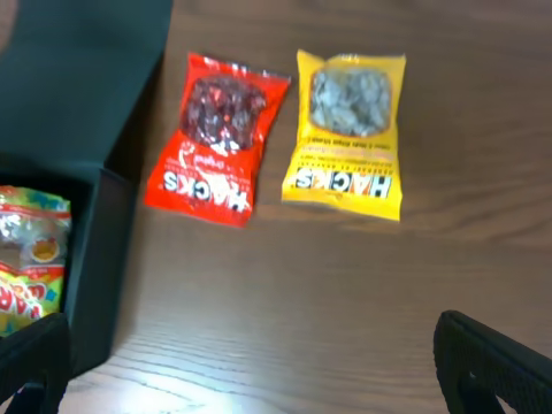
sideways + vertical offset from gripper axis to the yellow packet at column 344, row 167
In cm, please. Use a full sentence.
It's 9.1 cm to the right and 4.4 cm down in the gripper's frame.

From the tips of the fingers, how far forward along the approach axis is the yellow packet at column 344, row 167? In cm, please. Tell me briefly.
Still 26.7 cm.

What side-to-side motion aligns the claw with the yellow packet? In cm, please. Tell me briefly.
Close to 9.1 cm to the right.

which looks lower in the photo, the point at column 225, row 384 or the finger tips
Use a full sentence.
In the photo, the point at column 225, row 384 appears lower than the finger tips.

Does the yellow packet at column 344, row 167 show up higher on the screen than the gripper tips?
Yes.

